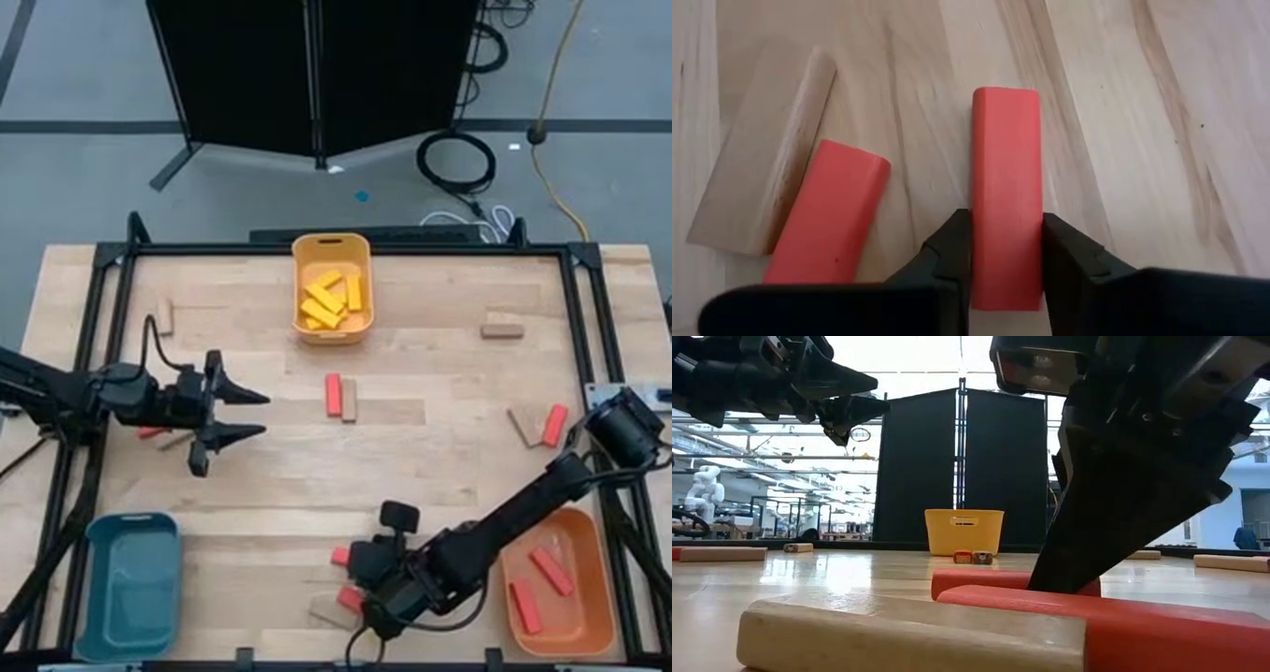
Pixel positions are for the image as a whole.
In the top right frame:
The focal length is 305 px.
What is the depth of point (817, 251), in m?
0.087
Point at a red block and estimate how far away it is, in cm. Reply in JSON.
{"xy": [1006, 177], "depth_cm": 9.2}
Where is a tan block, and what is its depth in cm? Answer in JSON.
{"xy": [760, 153], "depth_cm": 9.7}
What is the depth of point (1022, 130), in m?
0.096
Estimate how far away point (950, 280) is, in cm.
6.0
